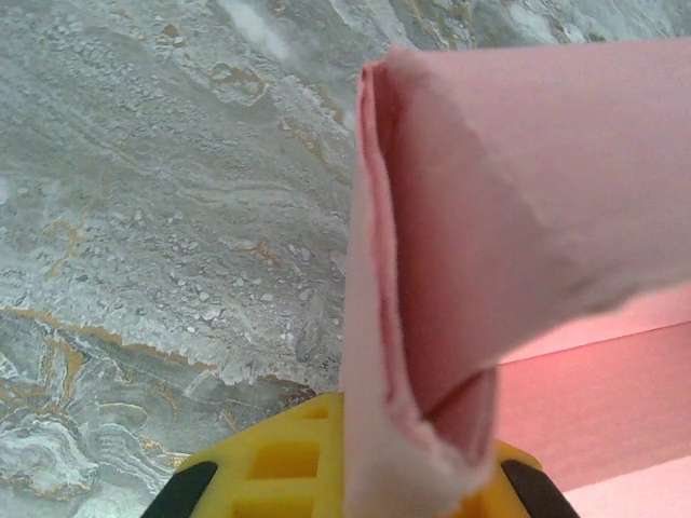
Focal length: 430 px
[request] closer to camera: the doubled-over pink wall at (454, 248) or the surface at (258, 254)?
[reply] doubled-over pink wall at (454, 248)
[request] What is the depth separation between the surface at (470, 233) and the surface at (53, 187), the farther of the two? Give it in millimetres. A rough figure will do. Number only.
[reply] 75
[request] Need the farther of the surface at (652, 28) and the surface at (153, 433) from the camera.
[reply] surface at (652, 28)
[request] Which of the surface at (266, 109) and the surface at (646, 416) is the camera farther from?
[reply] surface at (266, 109)
